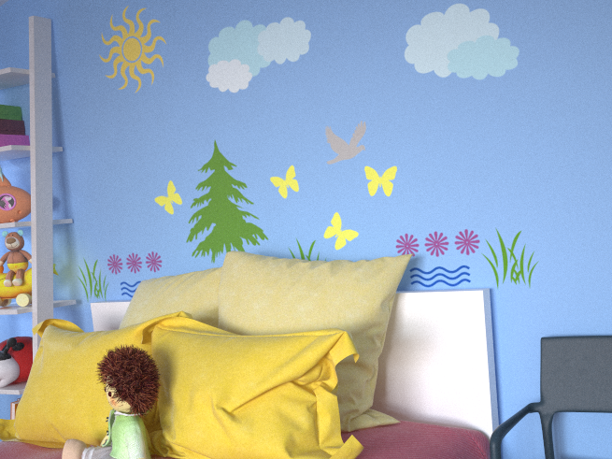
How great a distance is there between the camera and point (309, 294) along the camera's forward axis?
2.31 m

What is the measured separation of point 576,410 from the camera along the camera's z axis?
2130 millimetres

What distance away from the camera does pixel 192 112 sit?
9.52ft

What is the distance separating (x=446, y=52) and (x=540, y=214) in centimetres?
53

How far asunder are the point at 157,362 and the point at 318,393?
1.55 feet

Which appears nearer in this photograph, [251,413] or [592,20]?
[251,413]

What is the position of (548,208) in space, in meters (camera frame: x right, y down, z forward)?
(0.67, -0.06, 2.24)

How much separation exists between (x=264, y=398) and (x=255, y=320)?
0.39m

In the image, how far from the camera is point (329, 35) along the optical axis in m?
2.59

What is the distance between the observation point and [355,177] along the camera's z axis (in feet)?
8.43

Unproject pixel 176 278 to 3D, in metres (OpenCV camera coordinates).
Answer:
(-0.42, 0.16, 2.70)

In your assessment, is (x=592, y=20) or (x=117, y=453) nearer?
(x=117, y=453)

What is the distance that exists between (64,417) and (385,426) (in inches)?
34.9

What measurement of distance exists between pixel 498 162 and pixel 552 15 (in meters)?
0.41

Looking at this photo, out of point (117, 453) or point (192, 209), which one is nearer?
point (117, 453)

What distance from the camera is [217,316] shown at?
2.53 m

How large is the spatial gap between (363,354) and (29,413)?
38.4 inches

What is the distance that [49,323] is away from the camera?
270 centimetres

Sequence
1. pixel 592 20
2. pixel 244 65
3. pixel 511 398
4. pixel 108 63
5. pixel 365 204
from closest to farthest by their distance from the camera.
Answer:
pixel 592 20 < pixel 511 398 < pixel 365 204 < pixel 244 65 < pixel 108 63

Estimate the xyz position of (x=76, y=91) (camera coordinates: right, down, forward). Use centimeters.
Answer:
(-84, -50, 319)

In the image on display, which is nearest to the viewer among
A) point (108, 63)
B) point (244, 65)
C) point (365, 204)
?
point (365, 204)

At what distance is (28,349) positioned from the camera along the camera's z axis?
311 cm

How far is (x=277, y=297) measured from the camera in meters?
2.33
